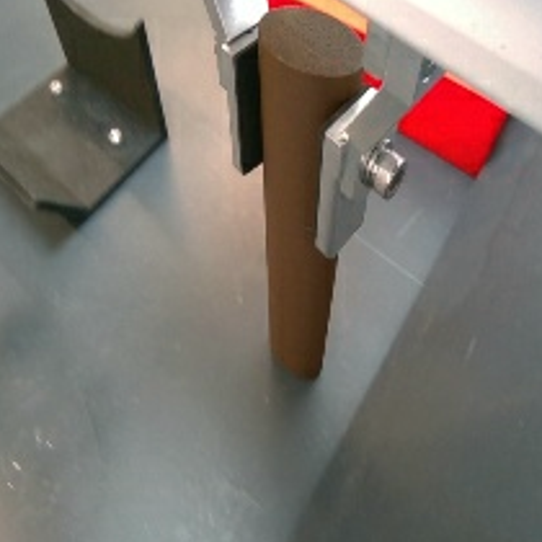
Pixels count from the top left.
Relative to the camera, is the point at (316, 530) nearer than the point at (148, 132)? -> yes
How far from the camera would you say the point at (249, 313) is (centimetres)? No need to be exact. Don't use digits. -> twenty-five centimetres
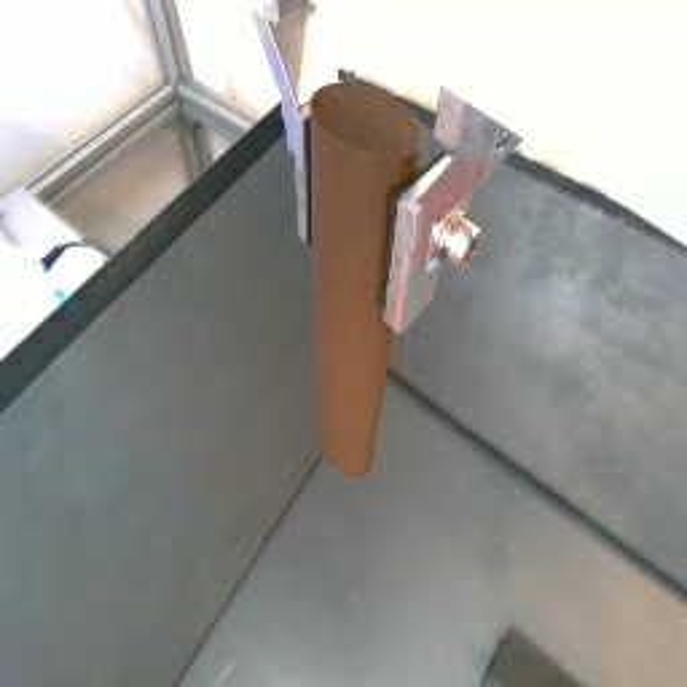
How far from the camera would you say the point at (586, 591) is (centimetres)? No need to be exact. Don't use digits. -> thirty-eight centimetres
